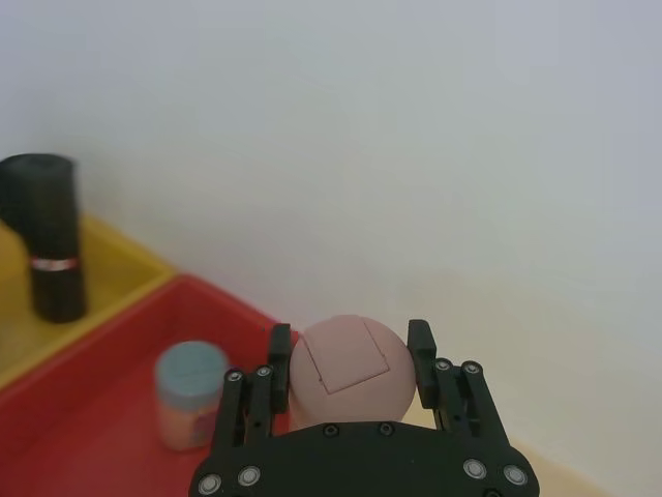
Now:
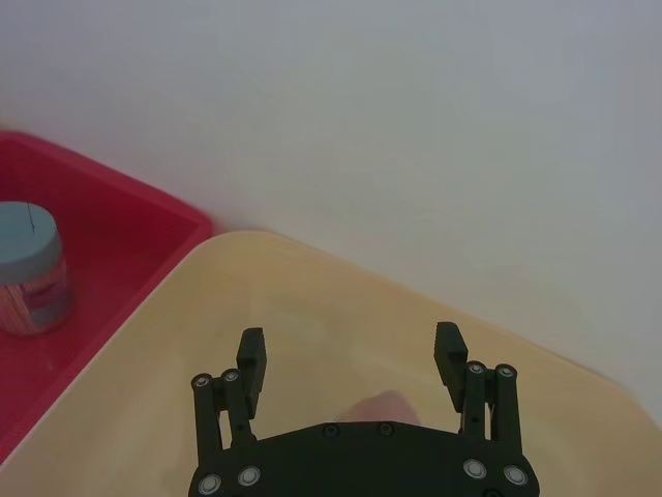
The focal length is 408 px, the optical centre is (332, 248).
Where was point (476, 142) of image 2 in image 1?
[576, 333]
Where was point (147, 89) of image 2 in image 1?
[299, 260]
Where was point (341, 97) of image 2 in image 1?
[462, 287]
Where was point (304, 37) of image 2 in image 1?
[437, 244]
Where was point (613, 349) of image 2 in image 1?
out of view
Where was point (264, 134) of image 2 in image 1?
[391, 303]
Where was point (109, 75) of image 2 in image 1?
[271, 247]
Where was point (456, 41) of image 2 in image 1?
[562, 264]
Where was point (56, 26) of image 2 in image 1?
[240, 212]
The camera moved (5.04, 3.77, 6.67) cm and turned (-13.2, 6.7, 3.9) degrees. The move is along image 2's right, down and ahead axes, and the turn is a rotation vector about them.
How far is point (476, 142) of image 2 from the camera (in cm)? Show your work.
Same point in image 1: (576, 333)
Lens distortion: small
Without the rotation = (576, 333) rotated by (13.2, -6.7, -3.9) degrees = (514, 222)
Shift in y = 222 - 142 = 80 px
Pixels from centre = 222 - 248 = -26 px
Depth = (focal length · move down - pixels from centre · move ahead) / shift = (408 · 3.77 - (-26) · 6.67) / 80 = (1538.16 - (-173.42)) / 80 = 1711.58 / 80 = 21.4 cm
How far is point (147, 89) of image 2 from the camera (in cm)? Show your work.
Same point in image 1: (299, 260)
Lens distortion: small
Without the rotation = (299, 260) rotated by (13.2, -6.7, -3.9) degrees = (247, 168)
Shift in x = 247 - 147 = 100 px
Pixels from centre = 247 - 332 = -85 px
Depth = (focal length · move right - pixels from centre · move ahead) / shift = (408 · 5.04 - (-85) · 6.67) / 100 = (2056.32 - (-566.95)) / 100 = 2623.27 / 100 = 26.2 cm
